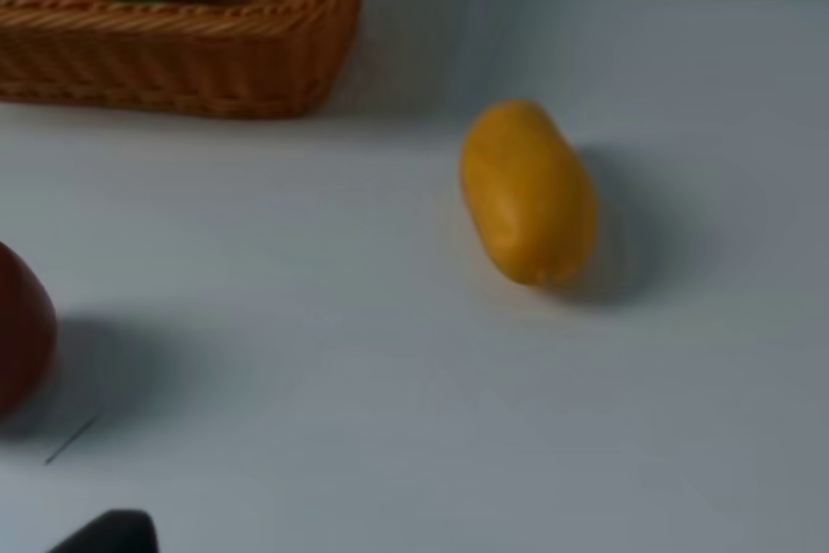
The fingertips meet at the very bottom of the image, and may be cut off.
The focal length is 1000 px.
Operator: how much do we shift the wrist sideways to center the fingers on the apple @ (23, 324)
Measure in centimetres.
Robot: Left by 20.3 cm
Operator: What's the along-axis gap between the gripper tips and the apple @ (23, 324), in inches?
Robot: 11.7 in
